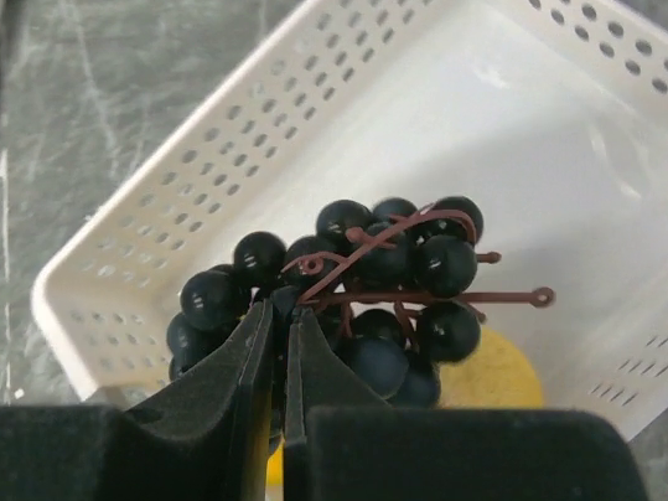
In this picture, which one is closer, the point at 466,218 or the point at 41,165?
the point at 466,218

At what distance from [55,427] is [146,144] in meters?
0.343

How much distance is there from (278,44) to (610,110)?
169mm

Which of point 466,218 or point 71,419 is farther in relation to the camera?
point 466,218

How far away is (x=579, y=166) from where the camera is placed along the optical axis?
0.899ft

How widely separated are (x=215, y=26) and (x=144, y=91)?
0.211ft

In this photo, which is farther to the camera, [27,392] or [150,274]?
[27,392]

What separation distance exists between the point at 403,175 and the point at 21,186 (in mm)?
269

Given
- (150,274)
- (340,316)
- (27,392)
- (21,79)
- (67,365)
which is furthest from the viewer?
(21,79)

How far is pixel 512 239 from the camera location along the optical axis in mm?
275

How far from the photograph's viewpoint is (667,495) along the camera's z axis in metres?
0.241

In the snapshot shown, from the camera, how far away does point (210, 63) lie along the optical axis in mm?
347

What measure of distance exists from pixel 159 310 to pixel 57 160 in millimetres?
144

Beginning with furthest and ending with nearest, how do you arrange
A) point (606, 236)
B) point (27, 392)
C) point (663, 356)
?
point (27, 392) > point (606, 236) > point (663, 356)

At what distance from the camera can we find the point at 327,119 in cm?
30.5

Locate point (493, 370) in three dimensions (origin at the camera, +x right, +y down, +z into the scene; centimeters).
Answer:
(6.0, 4.5, 20.7)

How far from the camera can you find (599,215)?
0.267 meters

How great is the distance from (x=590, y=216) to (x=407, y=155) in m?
0.096

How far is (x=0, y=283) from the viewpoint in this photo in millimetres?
356

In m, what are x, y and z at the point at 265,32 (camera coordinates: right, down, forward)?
(-0.044, -0.139, 0.341)

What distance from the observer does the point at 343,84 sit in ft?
0.964

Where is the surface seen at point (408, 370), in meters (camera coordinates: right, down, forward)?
(0.022, 0.035, 0.161)

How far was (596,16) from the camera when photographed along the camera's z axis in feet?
0.831
